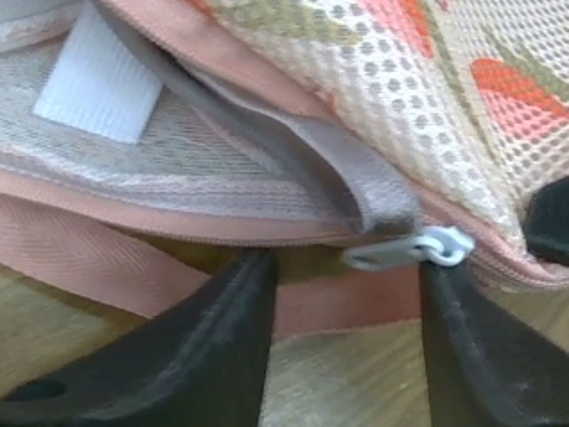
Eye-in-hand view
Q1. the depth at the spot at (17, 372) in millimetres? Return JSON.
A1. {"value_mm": 171}

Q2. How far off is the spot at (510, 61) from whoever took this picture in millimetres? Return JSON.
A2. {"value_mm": 151}

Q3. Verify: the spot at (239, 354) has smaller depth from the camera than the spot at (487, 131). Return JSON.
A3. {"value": true}

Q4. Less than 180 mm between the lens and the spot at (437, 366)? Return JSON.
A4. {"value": true}

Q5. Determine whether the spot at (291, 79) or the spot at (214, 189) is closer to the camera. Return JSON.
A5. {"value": "spot at (291, 79)"}

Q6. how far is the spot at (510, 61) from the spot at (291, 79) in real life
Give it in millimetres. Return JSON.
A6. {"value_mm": 59}

